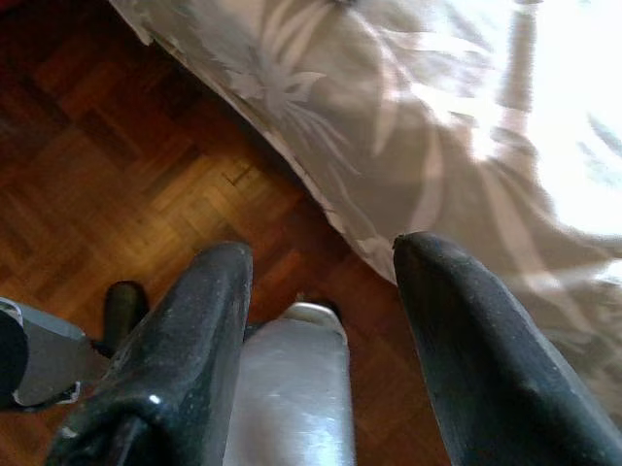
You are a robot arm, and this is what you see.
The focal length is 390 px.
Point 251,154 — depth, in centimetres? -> 69.3 centimetres.
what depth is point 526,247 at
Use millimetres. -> The camera is 281 millimetres from point 526,247.
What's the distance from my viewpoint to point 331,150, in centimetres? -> 35.4 centimetres or so.
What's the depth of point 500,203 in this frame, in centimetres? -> 27.6 centimetres or so.
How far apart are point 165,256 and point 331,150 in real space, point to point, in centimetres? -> Best guess: 44.1 centimetres.
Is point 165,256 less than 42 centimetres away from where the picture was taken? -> No.
